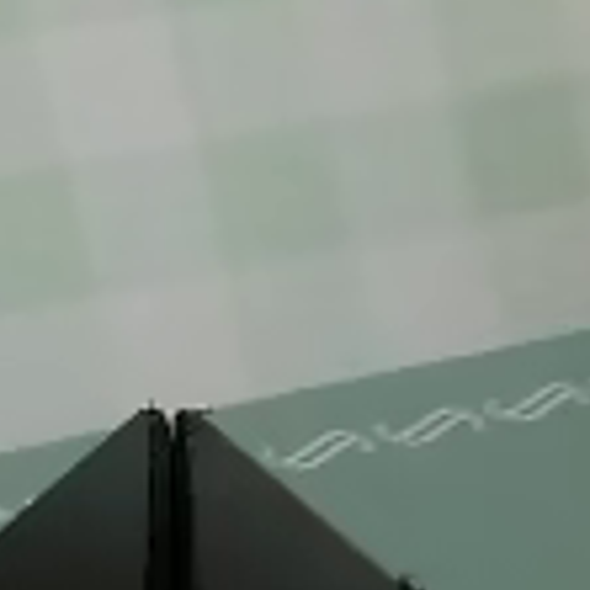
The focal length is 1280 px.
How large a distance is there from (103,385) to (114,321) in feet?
0.06

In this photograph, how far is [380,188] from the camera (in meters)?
0.37

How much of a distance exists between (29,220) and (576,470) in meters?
0.18

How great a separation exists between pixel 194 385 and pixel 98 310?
0.04 m

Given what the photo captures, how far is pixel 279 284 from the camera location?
0.37 meters

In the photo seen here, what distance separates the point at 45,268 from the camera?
0.35 m

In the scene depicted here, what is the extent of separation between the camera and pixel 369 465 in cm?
37.6

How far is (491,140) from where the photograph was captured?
0.38 m

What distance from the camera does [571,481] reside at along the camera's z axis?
39.1 centimetres

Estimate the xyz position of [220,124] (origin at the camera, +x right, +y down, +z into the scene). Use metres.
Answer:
(-0.021, -0.048, 0.362)

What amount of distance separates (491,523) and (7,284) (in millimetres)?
158

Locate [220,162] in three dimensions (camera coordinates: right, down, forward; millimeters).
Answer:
(-21, -38, 363)

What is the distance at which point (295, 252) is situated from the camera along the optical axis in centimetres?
36.8

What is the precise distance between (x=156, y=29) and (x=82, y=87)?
0.089ft

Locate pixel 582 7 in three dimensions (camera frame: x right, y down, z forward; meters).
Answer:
(0.085, -0.086, 0.388)

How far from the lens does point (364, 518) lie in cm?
37.5

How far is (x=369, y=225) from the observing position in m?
0.37

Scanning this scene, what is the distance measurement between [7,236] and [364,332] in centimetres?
10.6
